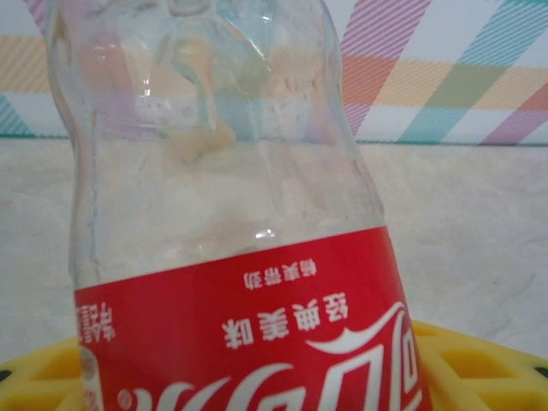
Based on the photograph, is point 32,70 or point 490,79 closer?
point 32,70

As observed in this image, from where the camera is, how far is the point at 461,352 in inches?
2.63

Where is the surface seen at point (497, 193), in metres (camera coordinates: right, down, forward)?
(0.402, -0.024, 0.585)

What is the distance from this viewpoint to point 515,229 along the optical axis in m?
0.56

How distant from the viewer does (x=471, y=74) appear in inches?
19.15

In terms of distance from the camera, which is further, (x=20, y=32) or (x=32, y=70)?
(x=32, y=70)

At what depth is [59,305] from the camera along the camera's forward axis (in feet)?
1.35

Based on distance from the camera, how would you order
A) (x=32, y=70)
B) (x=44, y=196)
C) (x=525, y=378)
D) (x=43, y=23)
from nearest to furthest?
(x=525, y=378), (x=43, y=23), (x=32, y=70), (x=44, y=196)

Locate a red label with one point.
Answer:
(248,342)

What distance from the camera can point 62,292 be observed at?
0.42m

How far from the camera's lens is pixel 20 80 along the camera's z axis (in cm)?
42.7

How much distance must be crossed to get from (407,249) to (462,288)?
9.7cm

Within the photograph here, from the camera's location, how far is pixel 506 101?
54.6 cm

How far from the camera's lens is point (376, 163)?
0.57m

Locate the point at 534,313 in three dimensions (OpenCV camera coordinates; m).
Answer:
(0.395, 0.159, 0.494)

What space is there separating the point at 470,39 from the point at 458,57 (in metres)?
0.03

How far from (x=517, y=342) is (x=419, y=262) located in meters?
0.17

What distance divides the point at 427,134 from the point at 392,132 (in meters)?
0.07
